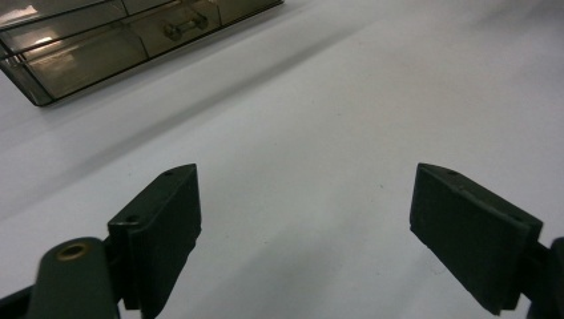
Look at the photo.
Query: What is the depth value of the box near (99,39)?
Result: 0.197 metres
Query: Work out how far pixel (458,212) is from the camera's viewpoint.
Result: 0.076 metres
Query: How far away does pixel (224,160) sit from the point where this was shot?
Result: 0.171 metres
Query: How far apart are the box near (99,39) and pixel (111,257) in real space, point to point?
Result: 0.191 metres
